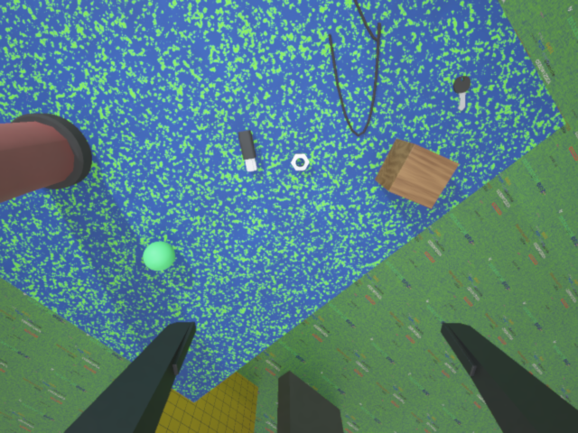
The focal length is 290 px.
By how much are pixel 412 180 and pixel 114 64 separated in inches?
14.24

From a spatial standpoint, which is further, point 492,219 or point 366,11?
point 492,219

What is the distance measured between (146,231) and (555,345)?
2.110m

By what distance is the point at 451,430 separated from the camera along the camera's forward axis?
70.17 inches

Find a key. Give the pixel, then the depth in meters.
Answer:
(461,89), 0.335 meters

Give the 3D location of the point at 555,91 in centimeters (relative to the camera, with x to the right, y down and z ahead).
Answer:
(101.4, -47.5, 108.5)

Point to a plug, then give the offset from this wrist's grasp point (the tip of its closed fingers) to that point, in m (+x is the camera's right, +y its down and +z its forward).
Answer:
(247, 149), offset (-0.060, -0.119, 0.249)

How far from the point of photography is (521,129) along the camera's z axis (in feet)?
1.165

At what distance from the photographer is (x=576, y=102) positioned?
110.0cm

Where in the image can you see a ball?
(159, 255)

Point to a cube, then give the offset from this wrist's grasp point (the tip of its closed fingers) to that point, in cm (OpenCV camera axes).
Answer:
(415,172), offset (13.0, -8.6, 21.8)

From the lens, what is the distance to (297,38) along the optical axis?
31.7 centimetres

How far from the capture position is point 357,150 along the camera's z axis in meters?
0.362

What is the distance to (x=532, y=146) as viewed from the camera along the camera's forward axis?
1.190 feet

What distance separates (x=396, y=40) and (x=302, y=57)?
10.7 centimetres

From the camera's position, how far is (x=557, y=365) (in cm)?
159.4

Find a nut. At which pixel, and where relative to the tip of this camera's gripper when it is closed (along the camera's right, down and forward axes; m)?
(302, 166), offset (0.008, -0.100, 0.262)

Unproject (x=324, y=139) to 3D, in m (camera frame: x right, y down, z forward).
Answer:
(0.045, -0.096, 0.357)

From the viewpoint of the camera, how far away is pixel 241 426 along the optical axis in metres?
1.369

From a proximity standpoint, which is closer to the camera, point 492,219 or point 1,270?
point 1,270

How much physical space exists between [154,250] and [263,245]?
0.469 ft
